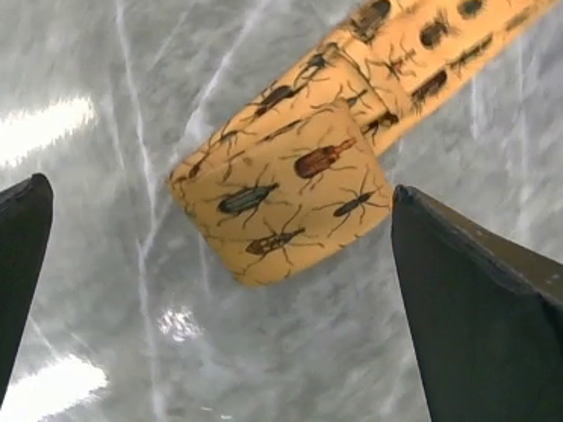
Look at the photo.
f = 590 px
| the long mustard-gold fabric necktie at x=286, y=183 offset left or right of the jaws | Right by 0.022 m |
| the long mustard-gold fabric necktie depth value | 0.236 m |
